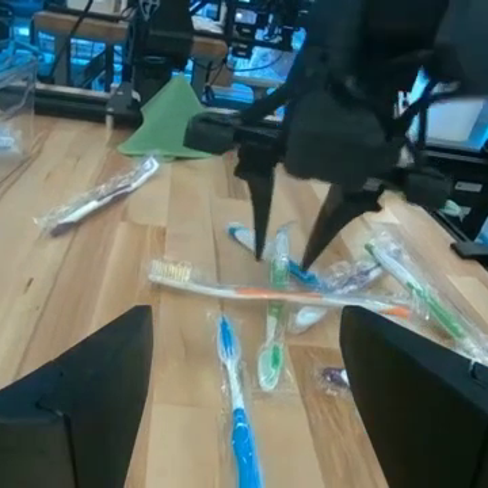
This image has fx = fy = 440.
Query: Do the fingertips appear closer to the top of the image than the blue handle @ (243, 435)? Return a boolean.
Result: True
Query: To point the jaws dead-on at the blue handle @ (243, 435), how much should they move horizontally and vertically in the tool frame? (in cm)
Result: Right: 0.5 cm and down: 11.5 cm
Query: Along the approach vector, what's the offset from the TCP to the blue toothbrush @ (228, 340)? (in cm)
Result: 15.8 cm
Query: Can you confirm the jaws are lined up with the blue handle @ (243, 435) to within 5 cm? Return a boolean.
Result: False
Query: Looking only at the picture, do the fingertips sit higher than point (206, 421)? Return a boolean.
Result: True
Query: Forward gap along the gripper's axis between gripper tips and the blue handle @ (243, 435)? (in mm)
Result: 85 mm
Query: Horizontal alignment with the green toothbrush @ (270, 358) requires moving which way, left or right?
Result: Right
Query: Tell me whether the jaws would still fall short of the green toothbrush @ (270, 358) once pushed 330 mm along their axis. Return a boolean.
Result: False
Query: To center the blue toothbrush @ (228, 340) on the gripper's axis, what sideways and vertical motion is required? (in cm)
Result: Left: 0.1 cm and down: 10.3 cm
